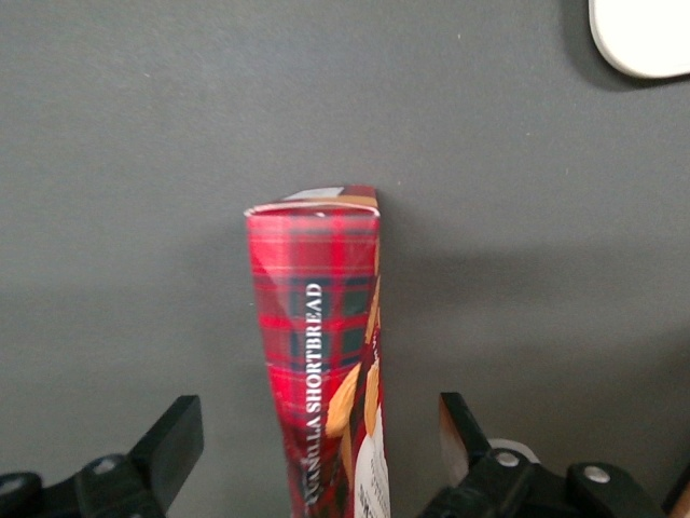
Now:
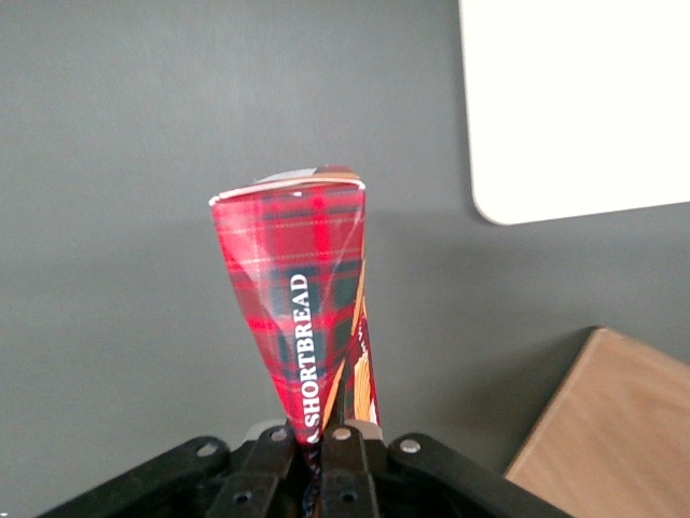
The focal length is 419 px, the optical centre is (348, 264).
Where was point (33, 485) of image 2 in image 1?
out of view
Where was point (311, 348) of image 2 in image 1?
moved
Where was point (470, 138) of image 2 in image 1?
out of view
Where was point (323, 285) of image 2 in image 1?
moved
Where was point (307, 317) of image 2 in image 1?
moved
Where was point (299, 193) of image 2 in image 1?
moved
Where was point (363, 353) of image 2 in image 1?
moved
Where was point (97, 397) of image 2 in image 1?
out of view
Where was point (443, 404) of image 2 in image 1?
[528, 437]
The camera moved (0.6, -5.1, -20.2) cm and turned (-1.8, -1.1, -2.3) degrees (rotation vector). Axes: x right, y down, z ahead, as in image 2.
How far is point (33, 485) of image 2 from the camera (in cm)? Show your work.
In image 1: out of view, so can't triangulate
Estimated depth ~ 50.2 cm
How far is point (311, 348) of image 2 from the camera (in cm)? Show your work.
In image 1: it moved, so can't triangulate
Estimated depth ~ 11.4 cm
